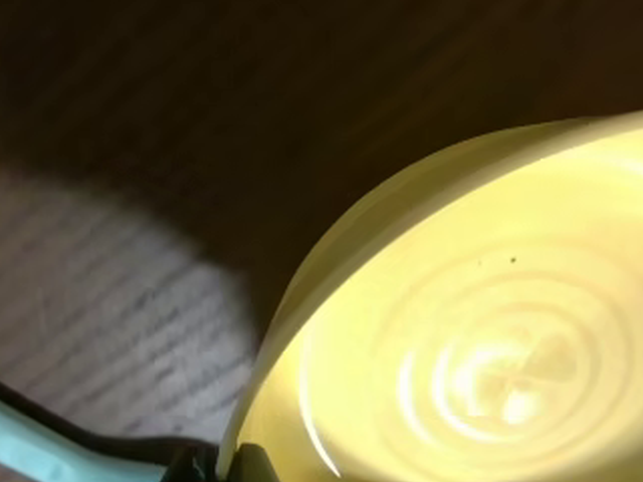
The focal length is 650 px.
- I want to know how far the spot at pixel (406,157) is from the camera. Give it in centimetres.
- Close to 11.9 centimetres.
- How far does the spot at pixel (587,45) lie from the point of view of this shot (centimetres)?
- 11.7 centimetres or so.
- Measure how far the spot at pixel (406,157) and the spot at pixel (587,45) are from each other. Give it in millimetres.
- Approximately 34 millimetres.
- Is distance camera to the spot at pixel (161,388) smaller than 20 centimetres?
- Yes
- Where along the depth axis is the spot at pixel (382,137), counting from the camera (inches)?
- It's about 4.6 inches away.
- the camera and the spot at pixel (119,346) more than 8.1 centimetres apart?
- Yes
